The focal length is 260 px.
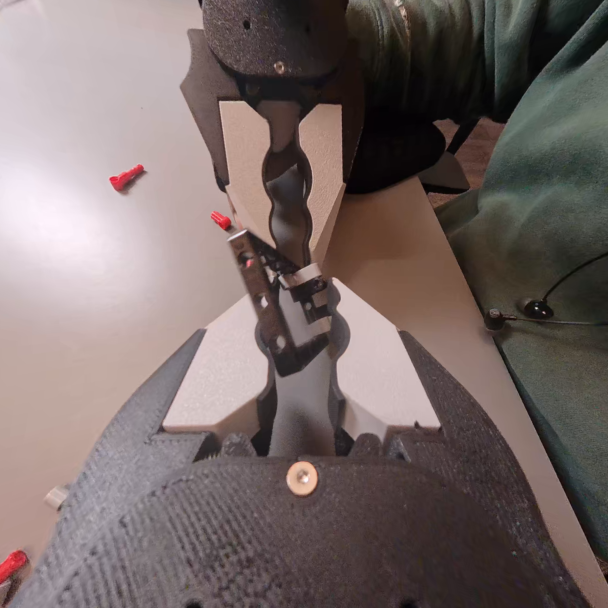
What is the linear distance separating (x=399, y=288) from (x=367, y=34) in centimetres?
22.4

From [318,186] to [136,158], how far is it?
18.8 cm

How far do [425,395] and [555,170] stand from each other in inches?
8.62

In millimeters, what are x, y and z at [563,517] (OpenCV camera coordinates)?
(156, 129, 154)

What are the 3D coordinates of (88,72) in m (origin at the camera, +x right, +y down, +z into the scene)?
(-0.229, -0.246, 0.271)

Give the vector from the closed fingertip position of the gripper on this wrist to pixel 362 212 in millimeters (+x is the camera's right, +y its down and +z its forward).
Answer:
(56, -74, 91)

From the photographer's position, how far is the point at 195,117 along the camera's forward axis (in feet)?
0.432

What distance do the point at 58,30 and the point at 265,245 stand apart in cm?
43.1

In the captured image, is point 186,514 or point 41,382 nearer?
point 186,514

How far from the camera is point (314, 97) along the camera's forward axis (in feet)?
0.463

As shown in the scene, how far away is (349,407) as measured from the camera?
69 millimetres

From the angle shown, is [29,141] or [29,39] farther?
[29,39]

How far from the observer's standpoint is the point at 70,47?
28.4 centimetres

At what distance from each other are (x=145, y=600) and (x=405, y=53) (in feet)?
1.216

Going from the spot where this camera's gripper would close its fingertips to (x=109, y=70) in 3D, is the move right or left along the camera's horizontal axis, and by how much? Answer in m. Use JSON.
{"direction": "left", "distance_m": 0.211}

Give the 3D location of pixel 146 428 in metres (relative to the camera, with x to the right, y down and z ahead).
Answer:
(-0.038, 0.030, 0.062)

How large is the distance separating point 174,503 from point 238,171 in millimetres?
143

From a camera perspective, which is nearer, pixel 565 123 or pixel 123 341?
pixel 123 341

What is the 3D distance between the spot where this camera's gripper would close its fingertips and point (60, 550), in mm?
130

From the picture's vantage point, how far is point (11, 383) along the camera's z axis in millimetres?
141

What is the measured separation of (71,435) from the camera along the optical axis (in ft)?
0.443

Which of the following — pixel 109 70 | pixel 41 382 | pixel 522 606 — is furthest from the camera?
pixel 109 70

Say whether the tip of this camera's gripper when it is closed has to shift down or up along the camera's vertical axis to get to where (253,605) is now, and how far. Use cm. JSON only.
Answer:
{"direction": "down", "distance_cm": 5.8}

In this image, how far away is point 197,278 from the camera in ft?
0.613

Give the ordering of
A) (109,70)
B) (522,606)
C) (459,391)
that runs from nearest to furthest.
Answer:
(522,606) < (459,391) < (109,70)

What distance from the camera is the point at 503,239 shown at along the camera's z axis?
0.210m

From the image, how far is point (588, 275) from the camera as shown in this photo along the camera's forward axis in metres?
0.152
